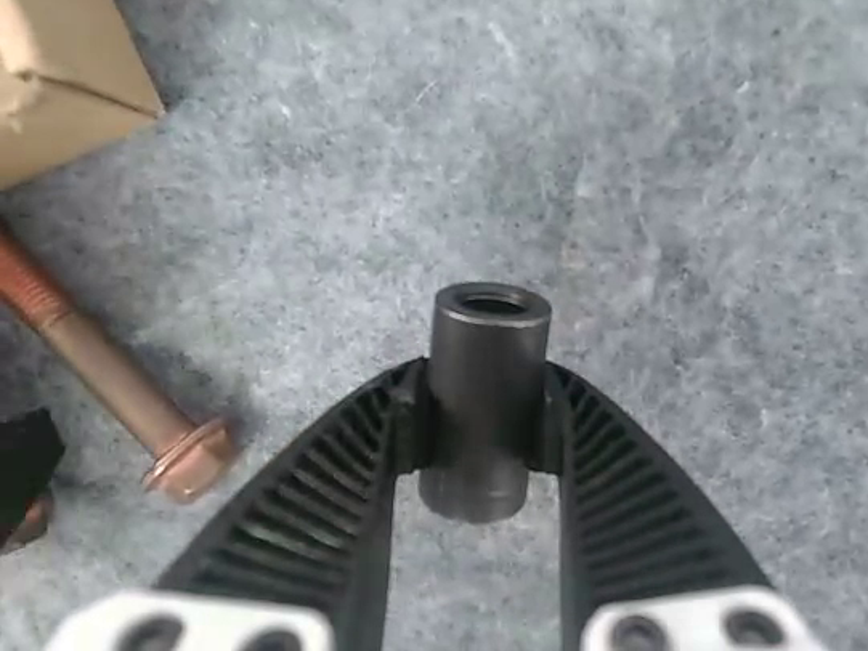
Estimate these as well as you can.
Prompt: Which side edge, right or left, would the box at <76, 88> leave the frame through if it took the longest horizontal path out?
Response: Right.

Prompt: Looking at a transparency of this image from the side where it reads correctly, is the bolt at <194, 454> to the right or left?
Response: Left.

